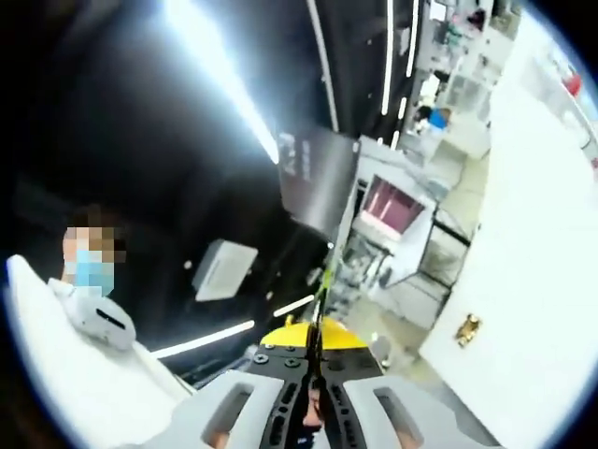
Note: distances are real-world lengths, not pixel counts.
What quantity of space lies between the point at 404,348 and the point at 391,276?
152.9cm

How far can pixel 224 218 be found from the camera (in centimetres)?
239.3

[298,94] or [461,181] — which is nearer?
[298,94]

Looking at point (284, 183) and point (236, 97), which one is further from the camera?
point (236, 97)

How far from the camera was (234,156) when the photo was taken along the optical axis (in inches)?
81.99

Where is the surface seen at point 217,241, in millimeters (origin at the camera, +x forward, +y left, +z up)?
(2242, 1154, -95)

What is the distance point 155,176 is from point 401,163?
168.03 inches

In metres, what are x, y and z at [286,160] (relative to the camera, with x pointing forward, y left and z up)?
(0.776, 0.103, 0.304)

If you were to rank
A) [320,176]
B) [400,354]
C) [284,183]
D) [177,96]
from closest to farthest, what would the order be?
[320,176]
[284,183]
[177,96]
[400,354]

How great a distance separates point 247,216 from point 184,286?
1.363 m

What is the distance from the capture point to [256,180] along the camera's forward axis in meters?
2.539

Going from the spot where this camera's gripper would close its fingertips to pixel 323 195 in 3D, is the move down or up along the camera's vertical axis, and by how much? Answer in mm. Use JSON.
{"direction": "up", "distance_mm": 215}

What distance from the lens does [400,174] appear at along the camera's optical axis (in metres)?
3.731

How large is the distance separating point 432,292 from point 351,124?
367.3 cm

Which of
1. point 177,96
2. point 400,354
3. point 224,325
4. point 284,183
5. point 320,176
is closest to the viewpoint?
point 320,176

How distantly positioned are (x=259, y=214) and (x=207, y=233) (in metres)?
0.872

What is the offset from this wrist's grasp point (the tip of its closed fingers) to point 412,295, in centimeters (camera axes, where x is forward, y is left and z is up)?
(142.4, -89.4, -49.1)

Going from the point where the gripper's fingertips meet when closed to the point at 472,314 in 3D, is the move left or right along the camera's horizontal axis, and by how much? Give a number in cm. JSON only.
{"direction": "right", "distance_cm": 30.5}

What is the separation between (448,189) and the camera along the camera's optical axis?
2753 millimetres

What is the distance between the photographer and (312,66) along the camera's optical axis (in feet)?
6.836

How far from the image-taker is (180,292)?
2235 mm

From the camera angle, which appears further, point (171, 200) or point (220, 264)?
point (220, 264)

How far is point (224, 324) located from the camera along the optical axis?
351.1cm

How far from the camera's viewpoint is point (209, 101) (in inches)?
57.22

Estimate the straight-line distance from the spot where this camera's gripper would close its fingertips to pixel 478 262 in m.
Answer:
0.439

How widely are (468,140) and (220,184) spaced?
10.436 feet

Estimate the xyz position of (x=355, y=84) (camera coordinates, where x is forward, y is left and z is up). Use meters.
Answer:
(2.997, -0.865, 2.919)
